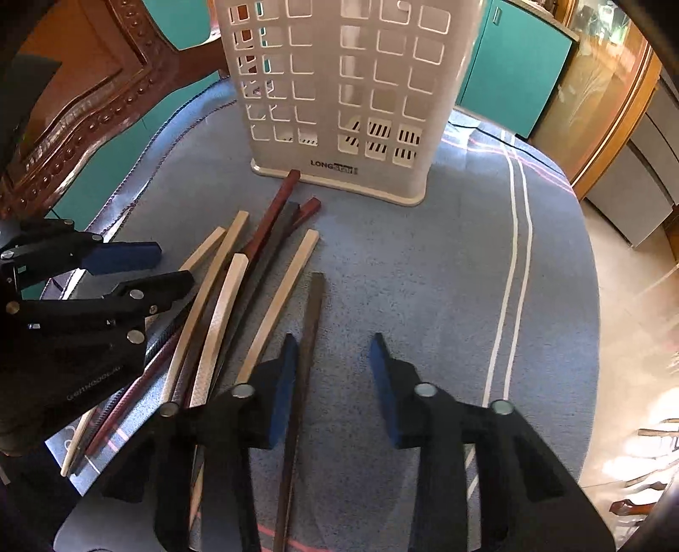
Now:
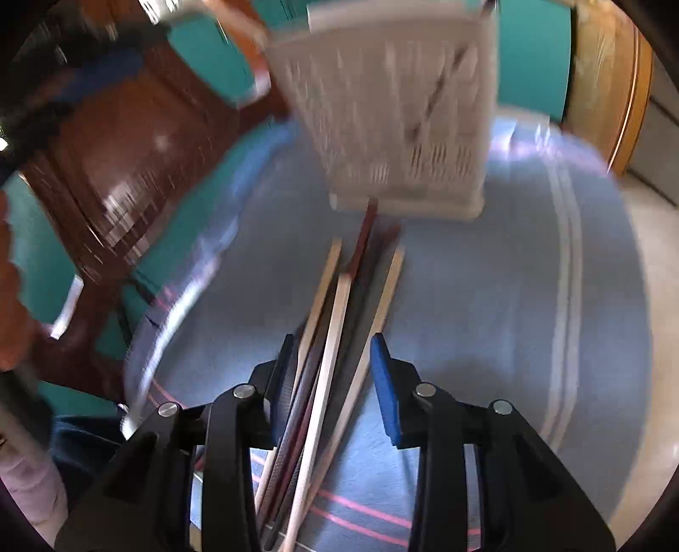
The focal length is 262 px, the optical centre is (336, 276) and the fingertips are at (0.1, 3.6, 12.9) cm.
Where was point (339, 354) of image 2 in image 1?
[225, 339]
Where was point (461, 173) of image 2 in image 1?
[404, 152]
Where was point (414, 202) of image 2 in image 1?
[342, 178]
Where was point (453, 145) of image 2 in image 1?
[399, 120]
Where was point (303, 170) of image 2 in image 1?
[233, 131]
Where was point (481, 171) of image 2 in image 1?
[429, 154]
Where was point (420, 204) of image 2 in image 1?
[350, 181]
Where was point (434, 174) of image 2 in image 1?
[371, 149]
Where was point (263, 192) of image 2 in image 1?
[186, 148]
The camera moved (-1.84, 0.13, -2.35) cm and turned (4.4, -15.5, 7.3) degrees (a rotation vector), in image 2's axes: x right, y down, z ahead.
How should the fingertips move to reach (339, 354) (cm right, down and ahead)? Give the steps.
In image 1: (225, 339)
Lens distortion: too large to triangulate
Depth by eye: about 15.8 cm
Right of the camera: about 0.2 cm
Down from the camera: about 4.9 cm
Offset = (right, down, depth) - fingertips = (0.2, 4.9, 15.8) - (0.1, 3.6, 12.9) = (0.1, 1.3, 2.9) cm
If I closed now, would that point be between the fingertips? no
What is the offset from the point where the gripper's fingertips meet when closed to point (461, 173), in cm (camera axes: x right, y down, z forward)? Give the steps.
In image 1: (404, 152)
Lens distortion: too large to triangulate
Depth by eye: about 15.1 cm
Right of the camera: about 8.4 cm
Down from the camera: about -6.9 cm
Offset = (right, down, depth) - fingertips = (8.4, -6.9, 15.1) - (0.1, 3.6, 12.9) = (8.3, -10.5, 2.2) cm
If I closed now, would that point be between the fingertips? no
